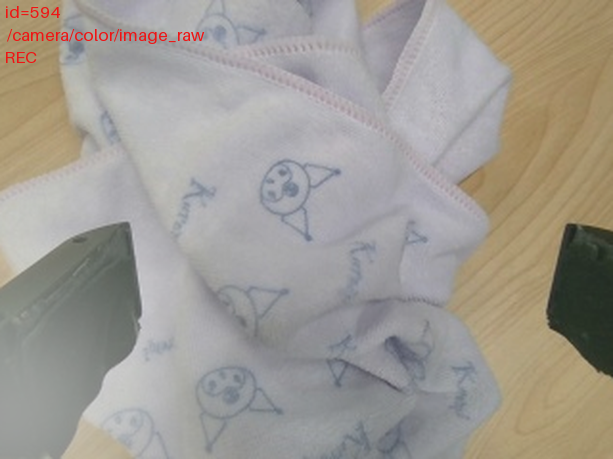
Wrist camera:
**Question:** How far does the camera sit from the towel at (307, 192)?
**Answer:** 6.0 inches.

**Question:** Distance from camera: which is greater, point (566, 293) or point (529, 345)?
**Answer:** Point (529, 345).

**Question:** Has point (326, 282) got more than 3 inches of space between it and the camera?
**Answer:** Yes.

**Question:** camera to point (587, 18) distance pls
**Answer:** 9.9 inches.

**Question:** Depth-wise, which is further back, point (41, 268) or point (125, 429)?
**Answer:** Point (125, 429).

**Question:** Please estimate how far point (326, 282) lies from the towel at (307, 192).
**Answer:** 1.3 inches.

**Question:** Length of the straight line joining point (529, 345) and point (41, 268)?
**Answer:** 9.4 inches.

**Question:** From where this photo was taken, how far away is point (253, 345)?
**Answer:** 5.8 inches.

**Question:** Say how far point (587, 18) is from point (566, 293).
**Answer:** 9.7 inches.

